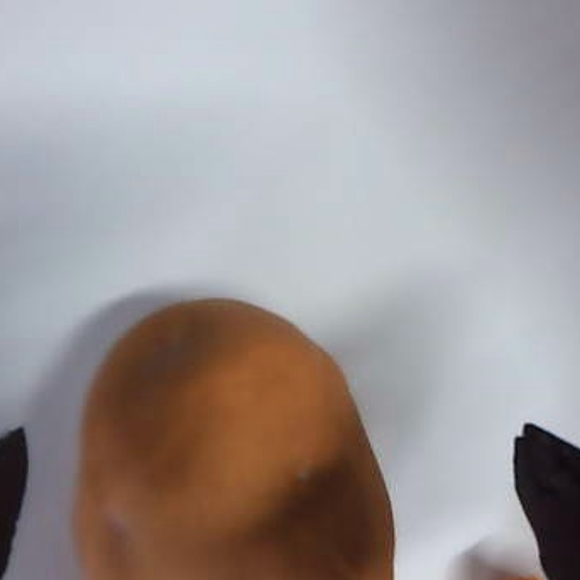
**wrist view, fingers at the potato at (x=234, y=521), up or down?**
down

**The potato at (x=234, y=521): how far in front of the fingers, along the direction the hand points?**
about 0.015 m

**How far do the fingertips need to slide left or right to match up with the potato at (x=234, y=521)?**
0.008 m to the left

